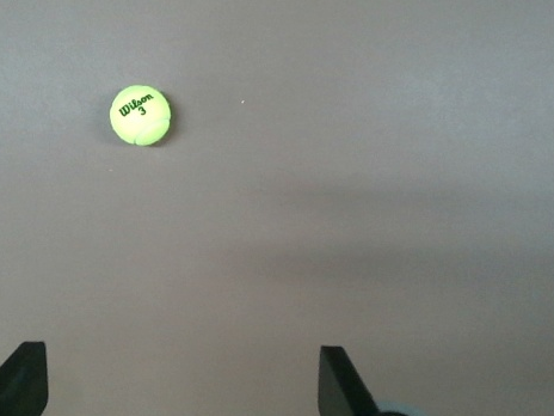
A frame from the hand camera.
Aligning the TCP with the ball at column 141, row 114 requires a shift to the left.
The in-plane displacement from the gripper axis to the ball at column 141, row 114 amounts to 7 centimeters left and 12 centimeters up.
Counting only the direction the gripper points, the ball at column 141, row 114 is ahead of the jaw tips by 36 centimeters.
